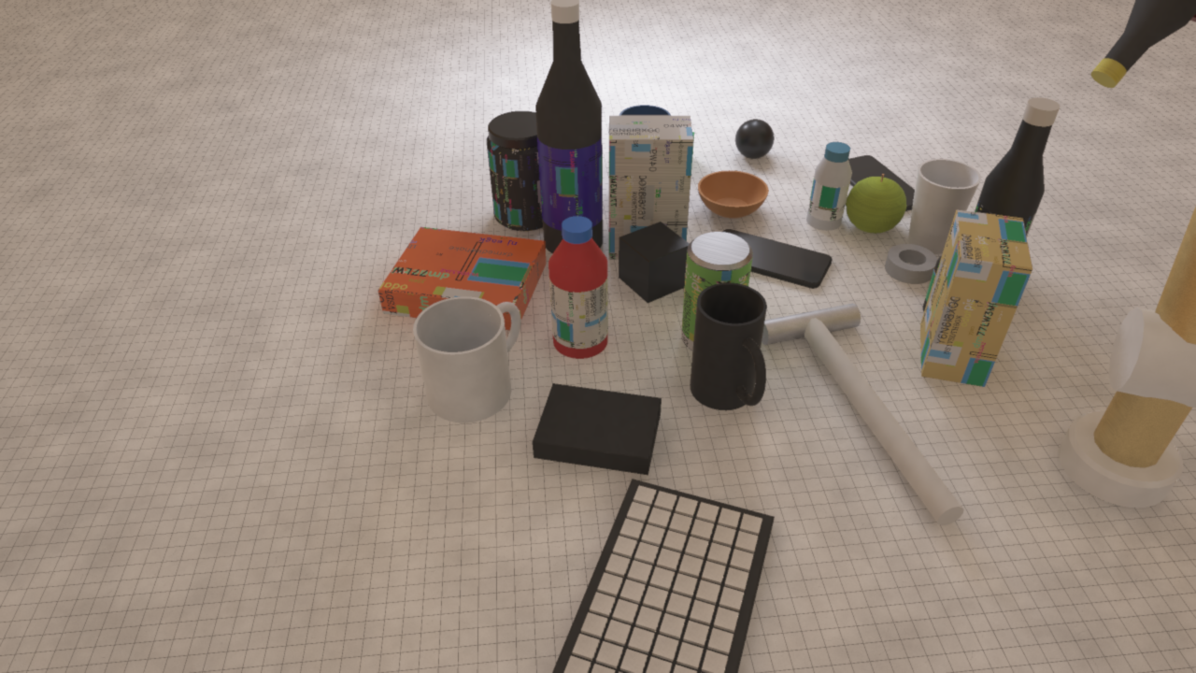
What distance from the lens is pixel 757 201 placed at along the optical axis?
111.5cm

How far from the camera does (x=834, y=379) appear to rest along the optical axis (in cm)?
86.0

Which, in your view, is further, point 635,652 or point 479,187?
point 479,187

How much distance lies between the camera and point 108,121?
134.3cm

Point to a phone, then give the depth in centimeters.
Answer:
(786,261), 101.8 centimeters

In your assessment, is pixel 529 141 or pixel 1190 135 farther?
pixel 1190 135

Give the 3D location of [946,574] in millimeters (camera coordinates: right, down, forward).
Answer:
(290, 198, 693)

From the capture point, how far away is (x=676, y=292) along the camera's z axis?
3.238 feet

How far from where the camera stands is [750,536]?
0.703 meters

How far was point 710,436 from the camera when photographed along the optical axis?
813 mm

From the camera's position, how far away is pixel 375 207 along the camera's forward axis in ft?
3.732

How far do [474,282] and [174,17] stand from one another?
119.6 centimetres

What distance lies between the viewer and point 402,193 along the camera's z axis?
1.163 m

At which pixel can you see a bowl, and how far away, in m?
[733,193], 1.140 m

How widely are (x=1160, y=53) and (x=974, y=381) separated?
41.77 inches

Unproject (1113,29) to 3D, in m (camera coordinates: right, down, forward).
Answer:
(0.987, -0.588, 1.596)

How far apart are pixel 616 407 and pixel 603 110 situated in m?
0.696

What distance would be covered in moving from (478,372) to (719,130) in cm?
68.8
